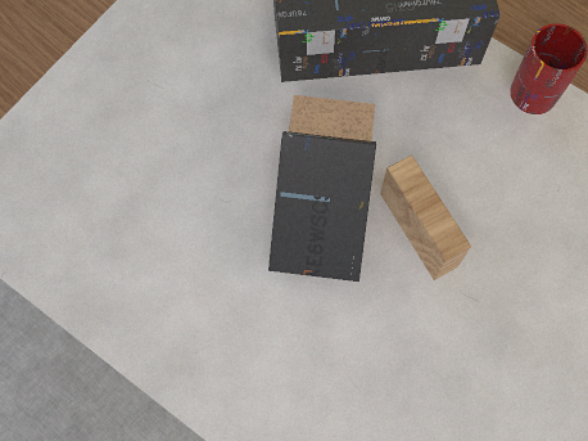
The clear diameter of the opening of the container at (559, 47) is 0.03 m.
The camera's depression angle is 71°.
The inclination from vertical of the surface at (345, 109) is 90°.
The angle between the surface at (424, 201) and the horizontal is 0°.
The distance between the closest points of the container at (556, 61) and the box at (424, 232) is 0.10 m.
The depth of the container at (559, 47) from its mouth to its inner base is 0.06 m.
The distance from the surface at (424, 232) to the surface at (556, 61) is 0.17 m.
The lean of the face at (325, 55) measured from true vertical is 0°.
